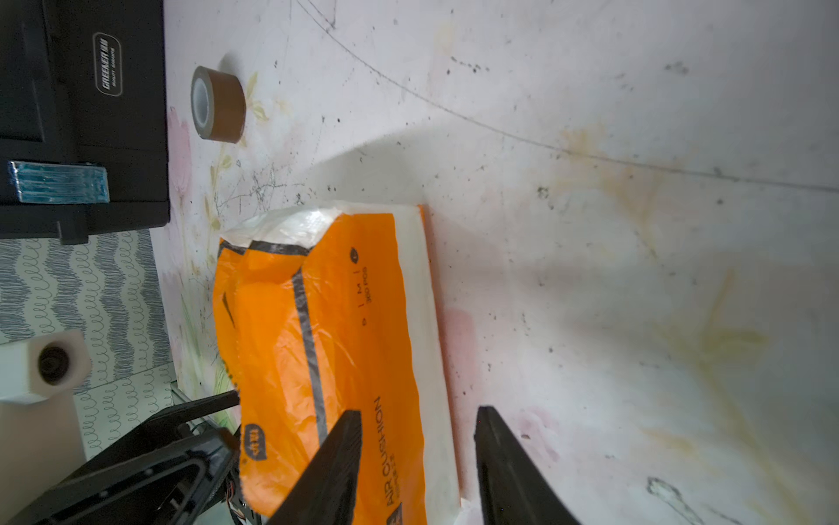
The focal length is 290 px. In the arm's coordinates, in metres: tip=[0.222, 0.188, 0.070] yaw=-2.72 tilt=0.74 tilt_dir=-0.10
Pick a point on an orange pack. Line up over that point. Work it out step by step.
Orange pack: at (324, 298)
Where the gripper would land: (494, 357)
Gap right in the image ≈ -0.037 m
Gap up in the image ≈ 0.035 m
Image right, in the arm's axes = (cos(yaw), sin(yaw)) = (cos(-2.72), sin(-2.72)) = (-0.912, -0.409)
Image up, in the arm's axes = (-sin(yaw), cos(yaw)) = (0.409, -0.912)
Move = gap right × image right + gap up × image up = -0.037 × (-0.912, -0.409) + 0.035 × (0.409, -0.912) = (0.048, -0.017) m
New position = tip + move = (0.222, 0.188) + (0.048, -0.017) = (0.270, 0.171) m
Distance to move = √(0.048² + (-0.017)²) = 0.051 m
Lined up already (within 0.02 m)? 0.051 ≥ 0.02, so no
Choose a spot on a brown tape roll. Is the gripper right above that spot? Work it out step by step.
Brown tape roll: at (216, 88)
Where the gripper would land: (494, 357)
Gap right in the image ≈ -0.240 m
Gap up in the image ≈ 0.162 m
Image right, in the arm's axes = (cos(yaw), sin(yaw)) = (cos(-2.72), sin(-2.72)) = (-0.912, -0.409)
Image up, in the arm's axes = (-sin(yaw), cos(yaw)) = (0.409, -0.912)
Move = gap right × image right + gap up × image up = -0.240 × (-0.912, -0.409) + 0.162 × (0.409, -0.912) = (0.285, -0.050) m
New position = tip + move = (0.222, 0.188) + (0.285, -0.050) = (0.507, 0.138) m
Distance to move = √(0.285² + (-0.050)²) = 0.289 m
Lined up (within 0.02 m)? 0.289 ≥ 0.02, so no
